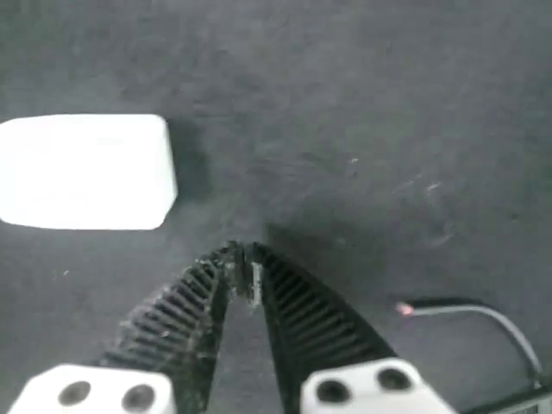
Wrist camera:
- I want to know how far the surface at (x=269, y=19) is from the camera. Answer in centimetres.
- It's 10.7 centimetres away.
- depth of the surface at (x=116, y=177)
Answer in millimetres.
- About 118 millimetres.
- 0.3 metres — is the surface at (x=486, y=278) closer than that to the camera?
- yep
